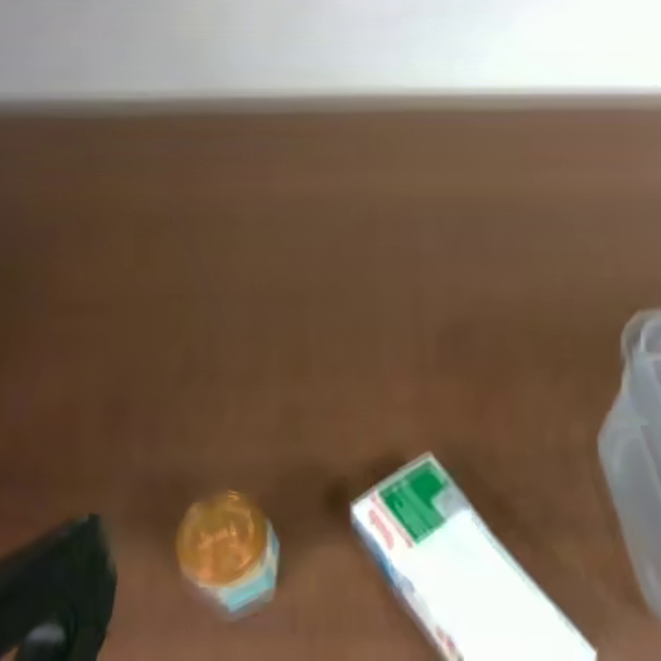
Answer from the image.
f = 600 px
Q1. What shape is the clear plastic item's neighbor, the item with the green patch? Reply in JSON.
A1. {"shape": "rectangular box"}

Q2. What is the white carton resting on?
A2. The white carton is resting on a brown surface.

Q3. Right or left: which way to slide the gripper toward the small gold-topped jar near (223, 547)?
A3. left

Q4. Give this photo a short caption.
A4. Small items on a brown surface

